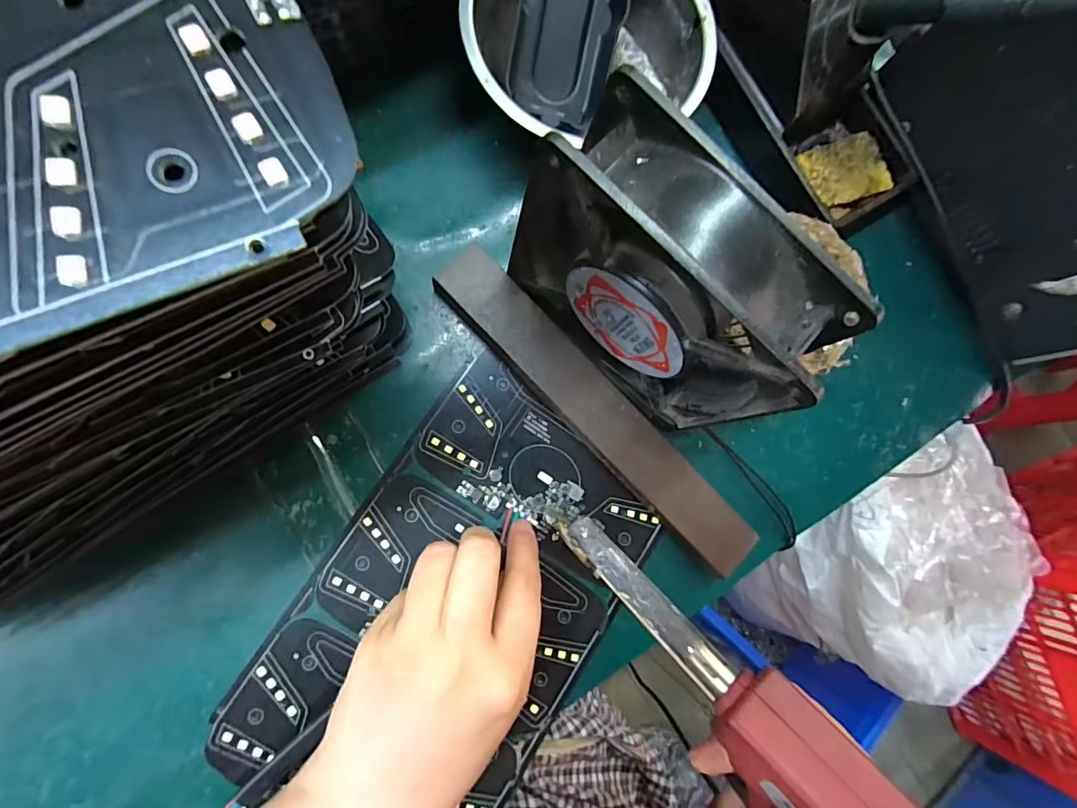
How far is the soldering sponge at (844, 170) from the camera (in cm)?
27.1
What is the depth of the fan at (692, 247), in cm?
20.7
